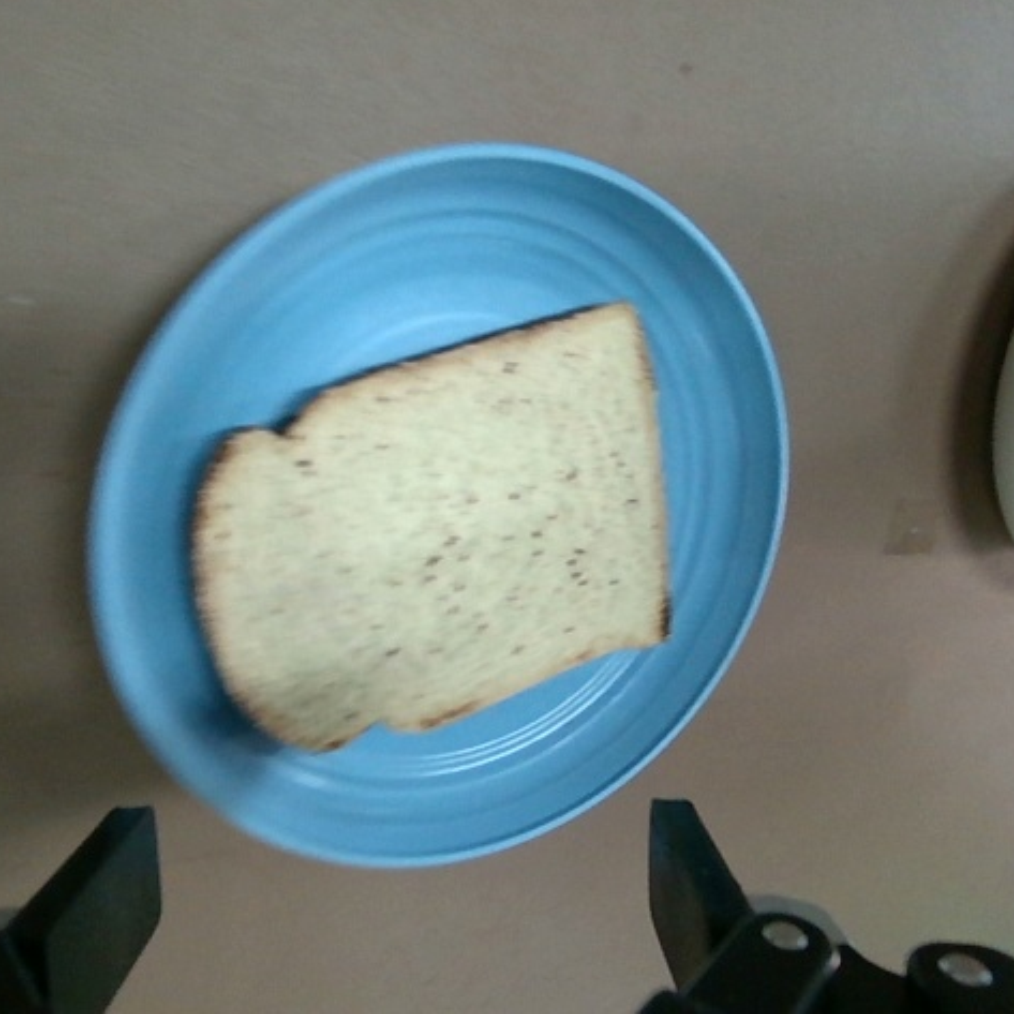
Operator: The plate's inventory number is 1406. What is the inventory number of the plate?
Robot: The plate's inventory number is 1406.
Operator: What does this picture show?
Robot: A slice of bread sits on a blue plate on a brownish surface, with black gripper fingers at the bottom edge.
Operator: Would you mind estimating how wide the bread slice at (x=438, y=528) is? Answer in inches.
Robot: about 5.5 in
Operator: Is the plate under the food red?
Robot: No, the plate is blue.
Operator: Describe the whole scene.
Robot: A round blue plate holding one slice of bread rests on a plain brownish surface. Two black gripper fingers reach in from the bottom corners. Part of a pale object and its dark shadow can be seen at the right edge.
